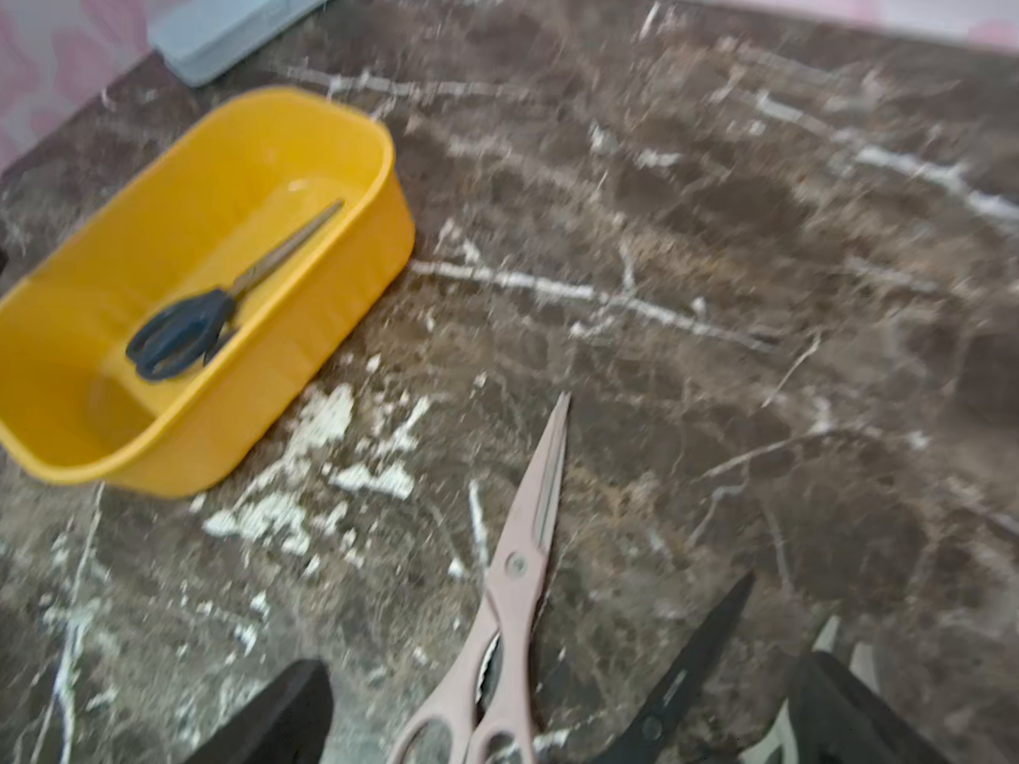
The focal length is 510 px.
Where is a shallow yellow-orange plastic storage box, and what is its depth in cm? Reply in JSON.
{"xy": [283, 151], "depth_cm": 37.3}
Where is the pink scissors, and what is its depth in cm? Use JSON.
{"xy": [520, 559], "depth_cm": 24.0}
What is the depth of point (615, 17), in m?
0.43
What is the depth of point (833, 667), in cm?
9.0
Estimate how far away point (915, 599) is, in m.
0.21
